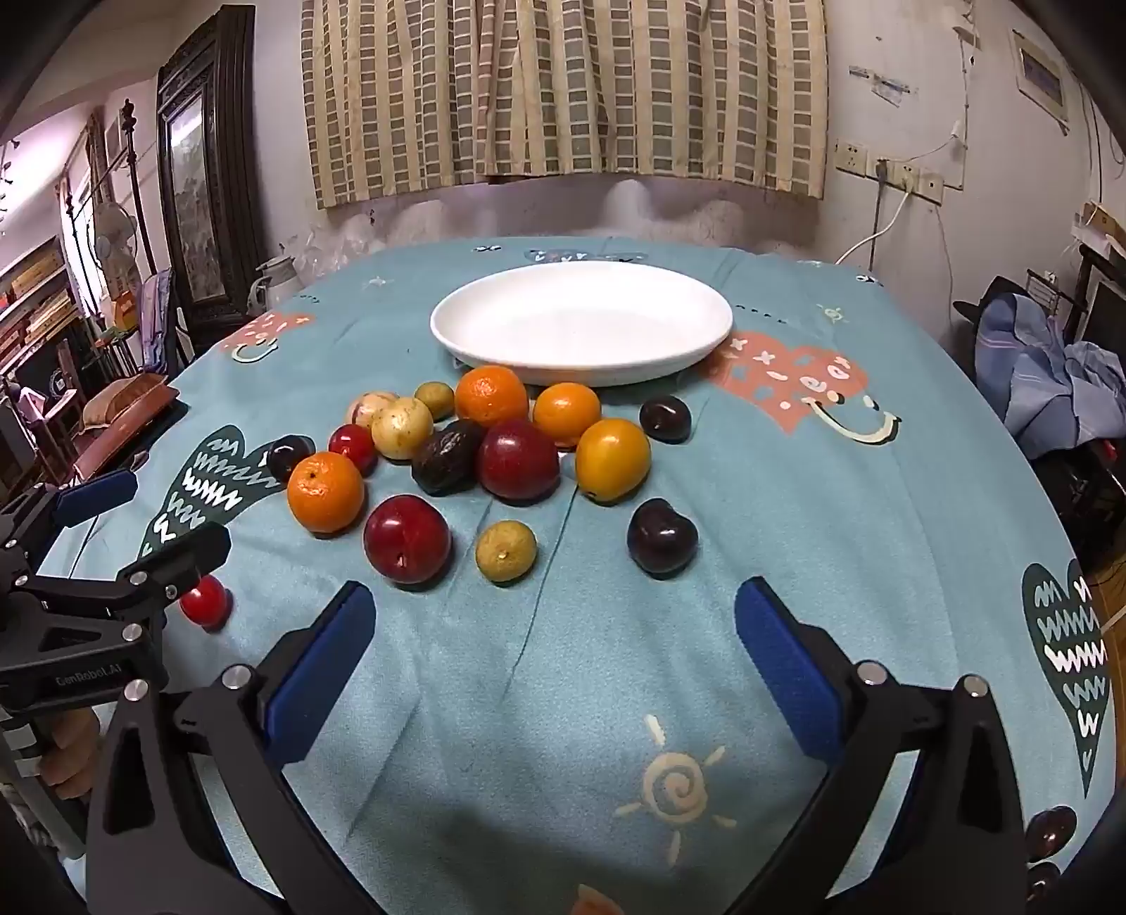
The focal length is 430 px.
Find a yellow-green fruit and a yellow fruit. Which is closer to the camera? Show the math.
Yellow-green fruit: at (506, 547), depth ≈ 17.7 cm
Yellow fruit: at (611, 455), depth ≈ 20.6 cm
Compare the depths: 17.7 < 20.6
Answer: yellow-green fruit
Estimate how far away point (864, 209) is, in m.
0.761
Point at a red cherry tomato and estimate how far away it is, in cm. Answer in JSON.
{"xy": [205, 604], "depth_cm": 15.4}
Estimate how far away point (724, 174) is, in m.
0.747
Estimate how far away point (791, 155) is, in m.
0.681
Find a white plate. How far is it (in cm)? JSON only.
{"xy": [592, 322], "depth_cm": 37.7}
